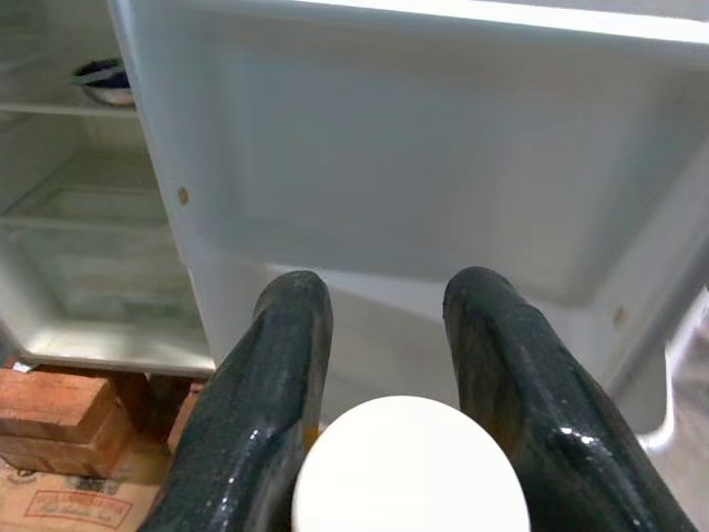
proximity winner the white cap at (411, 464) vs the point at (626, 41): The white cap at (411, 464)
distance between the white cap at (411, 464) and the point at (598, 292): 305 mm
the point at (598, 292) depth: 313 mm
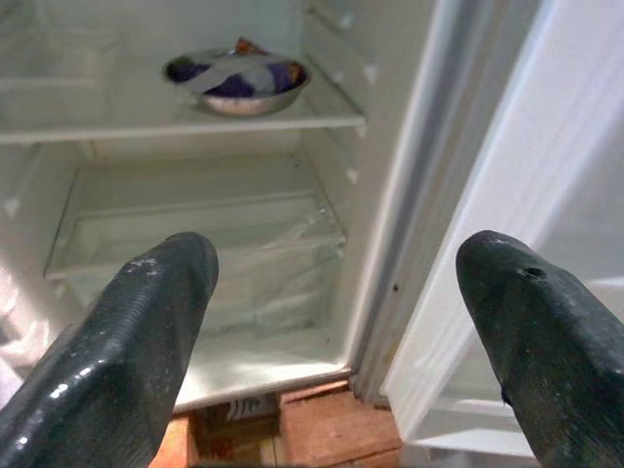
proximity winner the point at (377, 439) vs the metal bowl at (237, 79): The metal bowl at (237, 79)
distance between the metal bowl at (237, 79) and the point at (518, 305): 405 mm
the point at (472, 134) depth: 311 mm
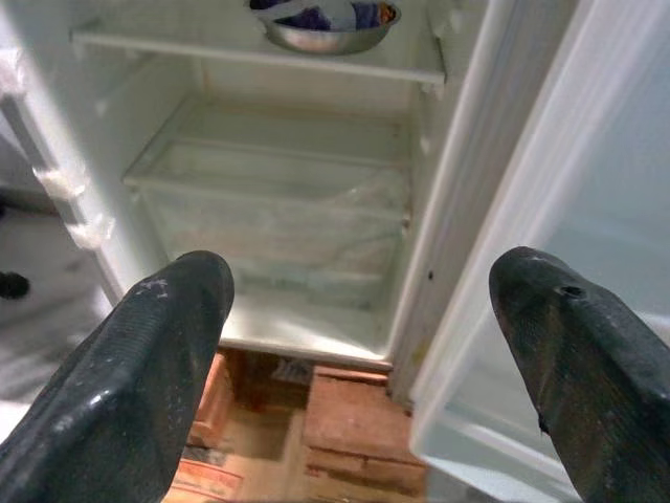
proximity winner the point at (206, 348) vs the point at (262, 253): The point at (206, 348)
distance between the metal bowl at (326, 18) and the point at (558, 113): 292 mm
the metal bowl at (326, 18) depth: 430 mm
